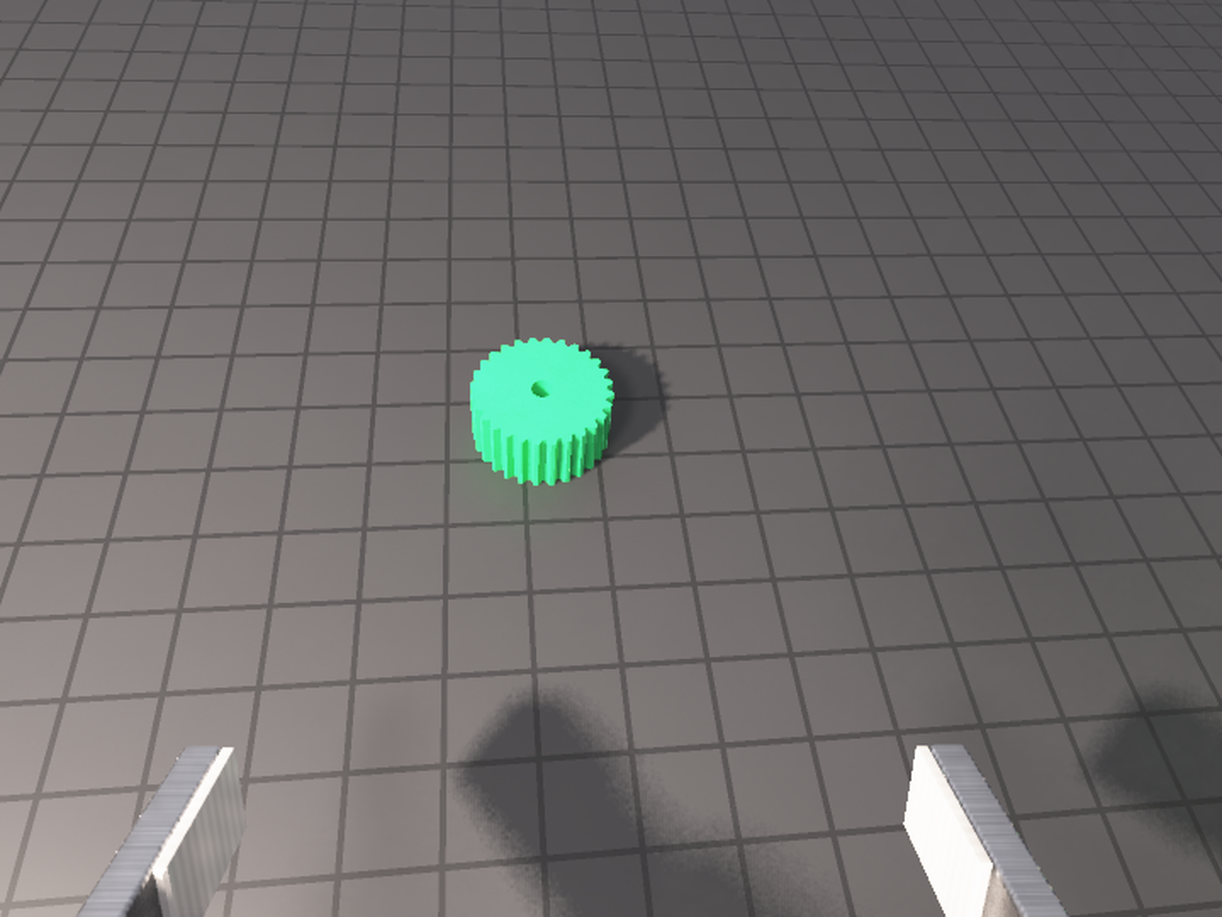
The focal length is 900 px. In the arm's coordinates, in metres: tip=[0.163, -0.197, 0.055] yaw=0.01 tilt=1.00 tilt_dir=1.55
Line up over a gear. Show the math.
Gear: at (540, 410)
Spot straight below the gripper: (568, 862)
Offset right in the image ≈ -0.010 m
Offset up in the image ≈ 0.108 m
Image right, in the arm's axes = (cos(yaw), sin(yaw)) = (cos(0.01), sin(0.01)) = (1.000, 0.010)
Image up, in the arm's axes = (-sin(yaw), cos(yaw)) = (-0.010, 1.000)
Move = offset right × image right + offset up × image up = -0.010 × (1.000, 0.010) + 0.108 × (-0.010, 1.000) = (-0.011, 0.108) m
New position = tip + move = (0.163, -0.197) + (-0.011, 0.108) = (0.152, -0.089) m
Length of the move = √((-0.011)² + 0.108²) = 0.109 m
Already lined up (within 0.02 m)? 0.109 ≥ 0.02, so no
